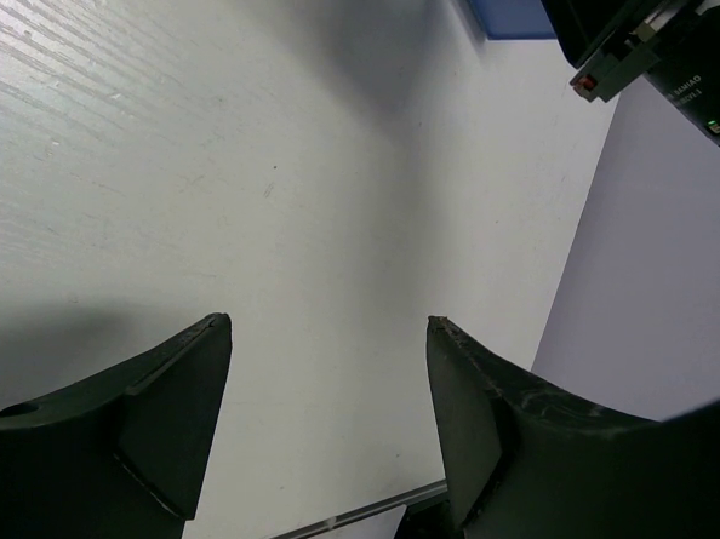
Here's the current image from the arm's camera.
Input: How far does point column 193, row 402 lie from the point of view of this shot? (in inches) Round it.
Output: 4 in
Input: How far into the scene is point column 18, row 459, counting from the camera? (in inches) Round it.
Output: 2 in
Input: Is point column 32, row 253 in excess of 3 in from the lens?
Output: Yes
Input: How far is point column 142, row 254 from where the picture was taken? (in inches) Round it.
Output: 7 in
